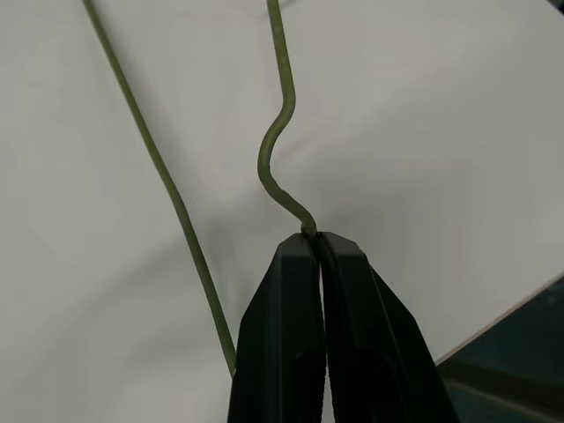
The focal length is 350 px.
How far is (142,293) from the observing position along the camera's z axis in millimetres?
123

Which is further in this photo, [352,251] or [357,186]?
[357,186]

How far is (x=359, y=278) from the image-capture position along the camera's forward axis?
0.233ft

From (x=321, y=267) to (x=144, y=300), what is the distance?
7.1cm

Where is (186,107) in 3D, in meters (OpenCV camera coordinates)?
(-0.039, -0.044, 0.147)

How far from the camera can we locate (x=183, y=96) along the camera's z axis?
0.149 m

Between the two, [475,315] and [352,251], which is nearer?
[352,251]

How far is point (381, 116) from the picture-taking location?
14.5 centimetres

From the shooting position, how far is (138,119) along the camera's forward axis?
0.146m

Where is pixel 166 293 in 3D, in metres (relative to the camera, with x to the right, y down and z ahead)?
(-0.040, 0.029, 0.123)

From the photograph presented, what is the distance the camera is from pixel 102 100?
14.9cm

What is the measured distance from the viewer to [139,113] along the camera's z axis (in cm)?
14.7

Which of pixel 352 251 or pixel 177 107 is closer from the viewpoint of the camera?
pixel 352 251

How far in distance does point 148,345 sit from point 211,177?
0.064 metres

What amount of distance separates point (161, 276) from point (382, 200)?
8.6 centimetres

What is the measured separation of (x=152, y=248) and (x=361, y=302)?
0.088 meters

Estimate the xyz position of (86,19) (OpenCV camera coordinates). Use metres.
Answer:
(-0.091, -0.090, 0.163)

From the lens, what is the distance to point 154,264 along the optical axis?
0.126 meters

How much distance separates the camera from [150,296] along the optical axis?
12.3 centimetres
